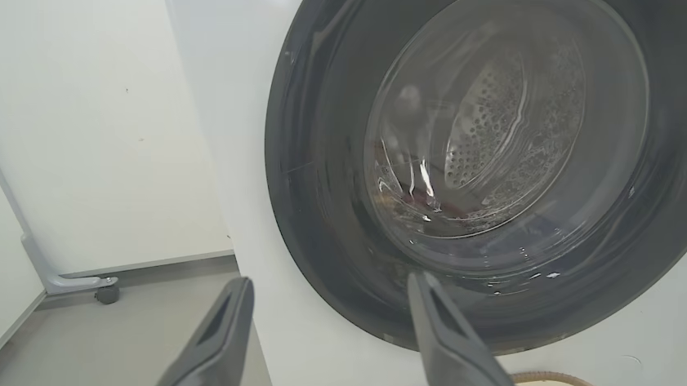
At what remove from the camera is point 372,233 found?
0.427m

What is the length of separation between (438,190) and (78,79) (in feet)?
2.857

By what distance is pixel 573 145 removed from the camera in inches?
18.18

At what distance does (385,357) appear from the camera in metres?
0.476

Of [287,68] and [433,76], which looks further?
[433,76]

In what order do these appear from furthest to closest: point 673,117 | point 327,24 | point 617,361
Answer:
point 617,361 > point 673,117 > point 327,24

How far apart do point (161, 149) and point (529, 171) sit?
84.4 centimetres

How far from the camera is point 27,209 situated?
3.204ft

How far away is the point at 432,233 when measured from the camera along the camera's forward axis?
18.64 inches

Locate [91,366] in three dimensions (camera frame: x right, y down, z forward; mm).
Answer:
(-550, 374, 792)

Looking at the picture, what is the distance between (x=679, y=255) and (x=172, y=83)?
3.156 feet

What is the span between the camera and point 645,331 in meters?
0.543

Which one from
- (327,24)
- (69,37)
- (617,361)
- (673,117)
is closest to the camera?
(327,24)

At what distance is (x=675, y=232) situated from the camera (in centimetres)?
43.2

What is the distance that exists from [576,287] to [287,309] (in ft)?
1.055

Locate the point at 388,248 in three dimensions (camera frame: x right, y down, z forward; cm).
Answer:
(4.7, 6.2, 43.9)

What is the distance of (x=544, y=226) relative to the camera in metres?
0.485

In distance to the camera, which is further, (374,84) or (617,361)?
(617,361)

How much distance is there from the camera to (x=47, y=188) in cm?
97.0

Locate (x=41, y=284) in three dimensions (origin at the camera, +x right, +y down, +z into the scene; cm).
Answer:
(-83.3, 24.8, 101.6)

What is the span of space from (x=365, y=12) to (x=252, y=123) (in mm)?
130

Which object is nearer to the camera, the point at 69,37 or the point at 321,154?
the point at 321,154
